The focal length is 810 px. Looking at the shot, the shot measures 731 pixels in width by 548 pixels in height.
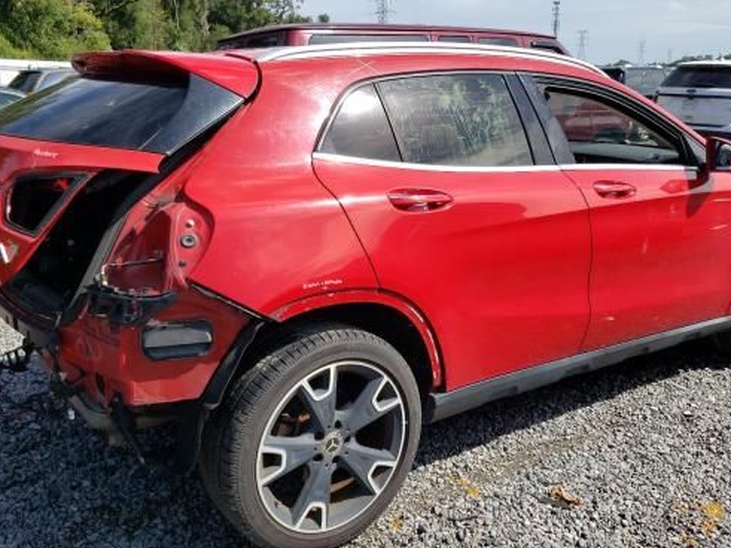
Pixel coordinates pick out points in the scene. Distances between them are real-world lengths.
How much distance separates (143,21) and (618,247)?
55.9 meters

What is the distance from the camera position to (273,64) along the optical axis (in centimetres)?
298

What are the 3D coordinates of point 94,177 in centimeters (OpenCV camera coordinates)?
(-92, -32, 277)

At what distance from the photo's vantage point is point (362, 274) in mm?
2851

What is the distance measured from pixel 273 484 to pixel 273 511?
200 millimetres

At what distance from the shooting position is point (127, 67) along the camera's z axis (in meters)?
3.15

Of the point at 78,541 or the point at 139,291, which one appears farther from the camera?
the point at 78,541

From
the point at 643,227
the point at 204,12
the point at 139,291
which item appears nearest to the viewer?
the point at 139,291

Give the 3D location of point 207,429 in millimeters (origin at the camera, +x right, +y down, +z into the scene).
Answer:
(-539, 532, 2774)

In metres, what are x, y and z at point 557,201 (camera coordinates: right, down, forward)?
(0.83, -0.31, 3.48)

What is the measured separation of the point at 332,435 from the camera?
9.57 ft

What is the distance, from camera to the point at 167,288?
2.49 metres

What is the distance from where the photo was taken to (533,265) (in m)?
3.41

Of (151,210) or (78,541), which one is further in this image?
(78,541)

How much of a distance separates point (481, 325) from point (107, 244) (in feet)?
4.91

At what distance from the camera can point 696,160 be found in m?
4.16

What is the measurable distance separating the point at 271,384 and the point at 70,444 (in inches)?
62.4

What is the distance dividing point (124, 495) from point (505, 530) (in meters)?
1.57

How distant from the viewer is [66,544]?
120 inches

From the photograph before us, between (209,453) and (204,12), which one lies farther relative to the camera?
(204,12)

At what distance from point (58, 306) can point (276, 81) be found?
1.12 m

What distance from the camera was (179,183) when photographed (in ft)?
8.64

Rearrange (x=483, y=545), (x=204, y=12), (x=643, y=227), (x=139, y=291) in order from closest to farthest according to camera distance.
(x=139, y=291), (x=483, y=545), (x=643, y=227), (x=204, y=12)
